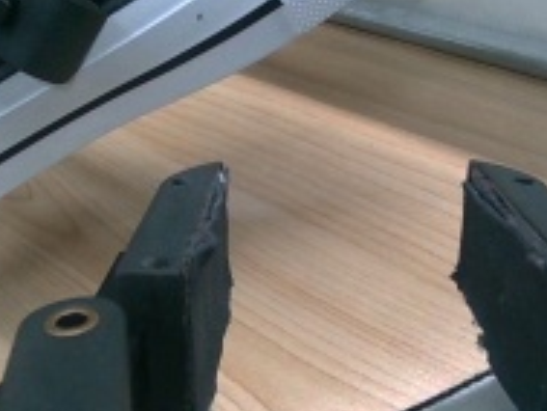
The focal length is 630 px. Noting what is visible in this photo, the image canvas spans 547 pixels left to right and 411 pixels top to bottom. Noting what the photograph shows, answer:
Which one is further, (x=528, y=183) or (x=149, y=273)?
(x=528, y=183)

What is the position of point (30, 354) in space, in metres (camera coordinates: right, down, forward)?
(-0.024, 0.015, 0.064)

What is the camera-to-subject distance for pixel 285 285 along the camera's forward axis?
0.763 ft

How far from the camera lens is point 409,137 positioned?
27.1cm

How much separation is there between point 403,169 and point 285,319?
8.2cm

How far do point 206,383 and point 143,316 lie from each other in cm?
1.5

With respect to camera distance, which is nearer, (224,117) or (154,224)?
(154,224)

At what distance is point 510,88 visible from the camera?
27.9cm

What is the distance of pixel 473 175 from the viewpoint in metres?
0.102

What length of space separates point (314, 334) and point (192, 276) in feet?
0.482

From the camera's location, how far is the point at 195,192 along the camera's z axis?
93 millimetres

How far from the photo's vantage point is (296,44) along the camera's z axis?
337 mm

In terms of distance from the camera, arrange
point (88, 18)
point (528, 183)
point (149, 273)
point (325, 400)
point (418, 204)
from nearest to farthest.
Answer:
1. point (149, 273)
2. point (528, 183)
3. point (88, 18)
4. point (325, 400)
5. point (418, 204)

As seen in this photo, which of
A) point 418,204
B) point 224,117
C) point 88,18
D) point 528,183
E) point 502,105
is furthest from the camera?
point 224,117

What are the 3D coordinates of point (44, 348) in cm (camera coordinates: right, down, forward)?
(-2.3, 1.4, 6.5)

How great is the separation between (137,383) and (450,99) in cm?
23.9

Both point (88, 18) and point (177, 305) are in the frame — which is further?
point (88, 18)

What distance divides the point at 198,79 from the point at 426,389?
116 millimetres

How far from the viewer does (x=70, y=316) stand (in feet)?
0.229

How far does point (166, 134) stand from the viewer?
306 mm

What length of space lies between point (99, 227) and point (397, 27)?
179 millimetres

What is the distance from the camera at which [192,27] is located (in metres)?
0.162

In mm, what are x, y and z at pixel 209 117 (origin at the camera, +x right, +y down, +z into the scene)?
(-31, -44, 309)
